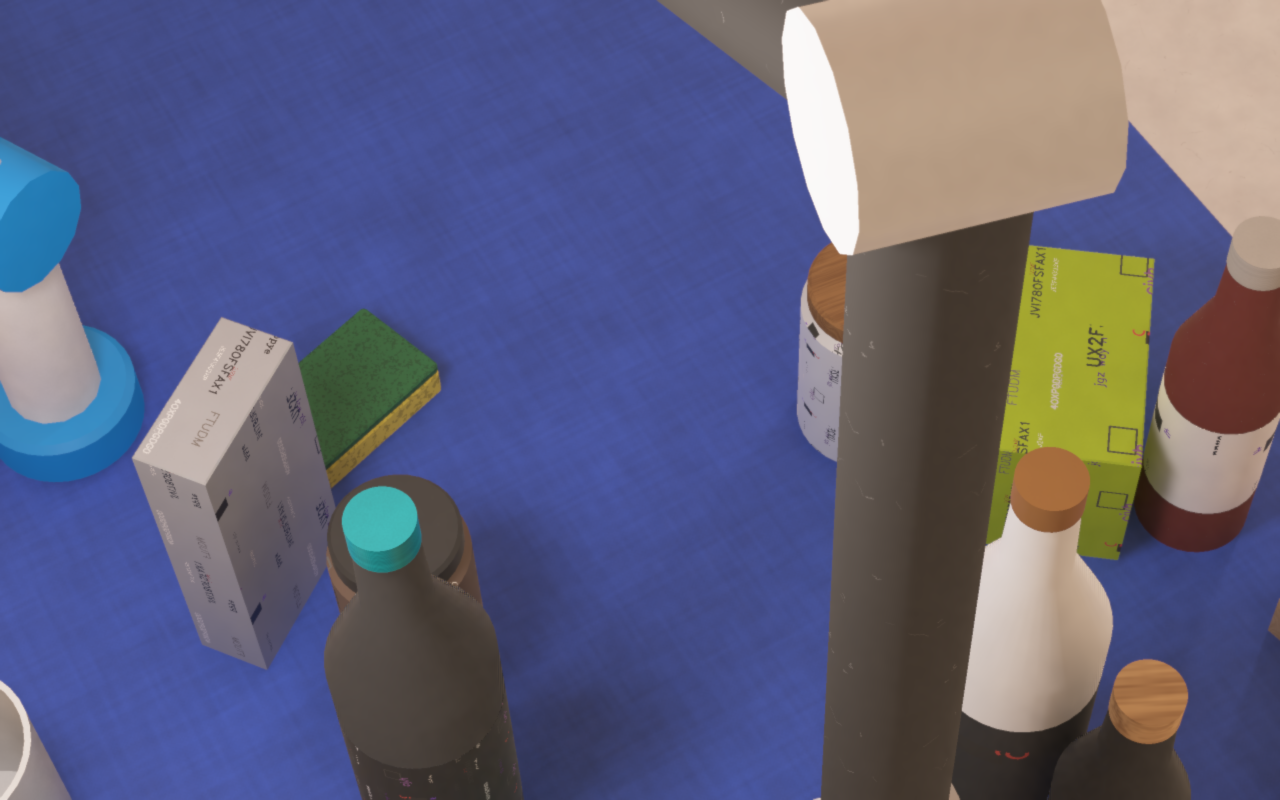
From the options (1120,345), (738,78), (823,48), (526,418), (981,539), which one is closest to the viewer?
(823,48)

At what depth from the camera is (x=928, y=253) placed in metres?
0.701

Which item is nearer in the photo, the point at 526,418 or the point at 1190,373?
the point at 1190,373

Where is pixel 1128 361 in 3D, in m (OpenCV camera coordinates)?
(0.248, -0.020, 1.287)

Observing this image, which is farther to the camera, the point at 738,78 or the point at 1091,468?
the point at 738,78

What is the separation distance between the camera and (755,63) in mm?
739

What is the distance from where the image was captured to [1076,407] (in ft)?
4.175

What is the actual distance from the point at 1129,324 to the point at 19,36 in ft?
2.318

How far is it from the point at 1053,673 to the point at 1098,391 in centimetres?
23.9

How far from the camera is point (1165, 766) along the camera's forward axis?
3.502 ft

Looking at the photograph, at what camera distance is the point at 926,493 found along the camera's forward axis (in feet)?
2.632

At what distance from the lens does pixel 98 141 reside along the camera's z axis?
1509 mm

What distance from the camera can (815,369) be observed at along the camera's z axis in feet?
4.292

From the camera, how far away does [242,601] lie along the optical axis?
1250mm

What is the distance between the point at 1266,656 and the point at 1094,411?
15.8 cm

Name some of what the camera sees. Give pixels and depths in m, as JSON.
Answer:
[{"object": "box", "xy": [1080, 383], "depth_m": 1.280}]

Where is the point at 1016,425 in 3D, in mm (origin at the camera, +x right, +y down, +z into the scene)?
(188, 13, 1268)

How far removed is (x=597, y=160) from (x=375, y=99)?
5.62 inches
